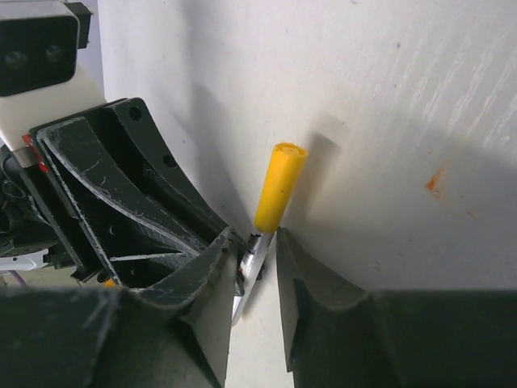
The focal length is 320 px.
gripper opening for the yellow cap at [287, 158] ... 1 cm.
